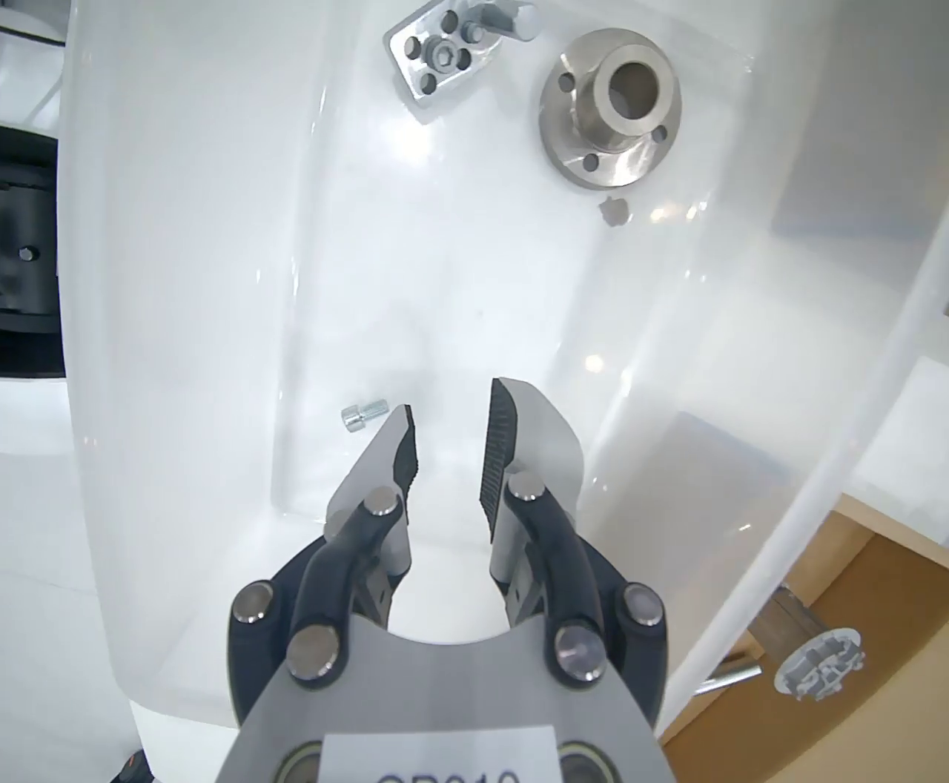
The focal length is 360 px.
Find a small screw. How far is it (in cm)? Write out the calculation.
Location: (365, 414)
Opposite edges: (343, 422), (387, 405)
Size in pixels = sqrt((387 - 343)^2 + (422 - 405)^2) = 47 px
Actual size: about 2.5 cm
Depth = focal length * actual size / size in pixels = 360 * 2.5 / 47 = 19.1 cm
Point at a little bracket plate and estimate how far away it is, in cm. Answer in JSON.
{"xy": [439, 55], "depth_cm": 12.2}
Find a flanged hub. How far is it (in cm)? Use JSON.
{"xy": [610, 125], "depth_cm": 12.3}
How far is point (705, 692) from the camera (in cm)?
25.1
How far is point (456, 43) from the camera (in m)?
0.120
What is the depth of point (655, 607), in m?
0.067
